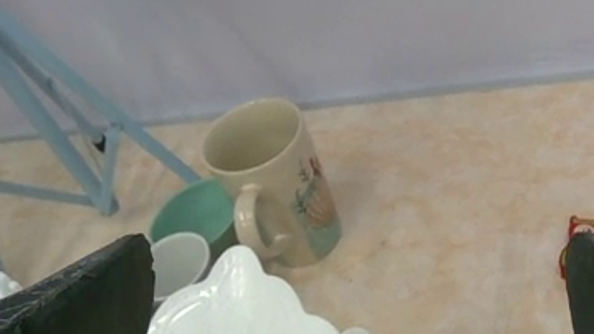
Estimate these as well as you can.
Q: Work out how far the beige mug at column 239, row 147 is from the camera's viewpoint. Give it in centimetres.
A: 63.4 centimetres
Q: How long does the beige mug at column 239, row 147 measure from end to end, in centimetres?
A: 15.5 centimetres
